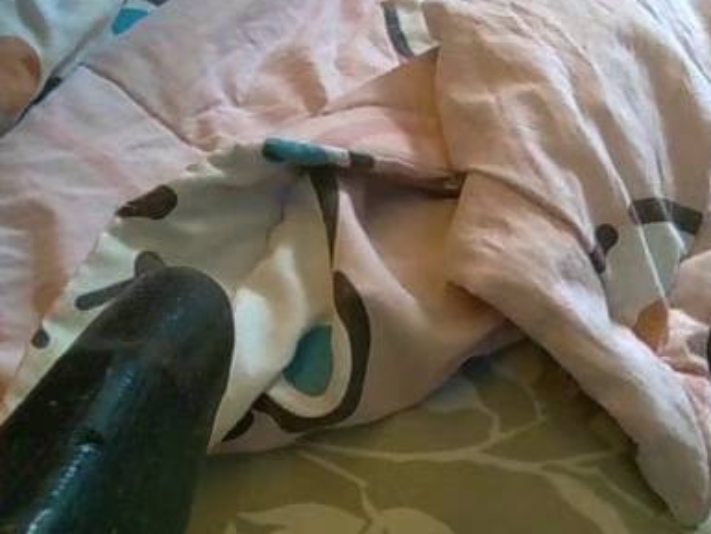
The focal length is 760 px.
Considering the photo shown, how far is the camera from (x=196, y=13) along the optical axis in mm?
354

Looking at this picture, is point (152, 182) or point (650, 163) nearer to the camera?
point (650, 163)

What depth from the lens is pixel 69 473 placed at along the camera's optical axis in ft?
0.20

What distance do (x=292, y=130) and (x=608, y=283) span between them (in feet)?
0.41

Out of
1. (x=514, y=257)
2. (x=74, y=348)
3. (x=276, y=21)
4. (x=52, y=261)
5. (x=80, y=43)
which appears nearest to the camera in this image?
(x=74, y=348)

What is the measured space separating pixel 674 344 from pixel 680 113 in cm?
8.9

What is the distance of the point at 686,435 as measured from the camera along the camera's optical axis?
23.7 cm

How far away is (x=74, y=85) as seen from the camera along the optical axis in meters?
0.32

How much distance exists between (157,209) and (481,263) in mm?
105

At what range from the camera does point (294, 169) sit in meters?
0.27

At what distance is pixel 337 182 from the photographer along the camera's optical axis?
26.8cm

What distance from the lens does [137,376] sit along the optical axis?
7.3 centimetres

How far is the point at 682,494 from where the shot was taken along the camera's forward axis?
0.24 m

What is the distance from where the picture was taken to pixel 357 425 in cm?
26.5

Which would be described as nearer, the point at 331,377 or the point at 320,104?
the point at 331,377

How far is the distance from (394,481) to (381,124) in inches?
5.20

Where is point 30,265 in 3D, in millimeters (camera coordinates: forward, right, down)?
(276, -116, 0)

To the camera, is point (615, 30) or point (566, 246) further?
point (615, 30)

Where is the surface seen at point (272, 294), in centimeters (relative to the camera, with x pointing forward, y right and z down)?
(25.6, -2.8, 1.0)

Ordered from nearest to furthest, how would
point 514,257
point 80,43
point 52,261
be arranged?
1. point 514,257
2. point 52,261
3. point 80,43

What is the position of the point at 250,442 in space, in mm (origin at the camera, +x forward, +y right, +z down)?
(254, -35, 60)

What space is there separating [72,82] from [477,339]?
20.1 cm

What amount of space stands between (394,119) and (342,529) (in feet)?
0.51
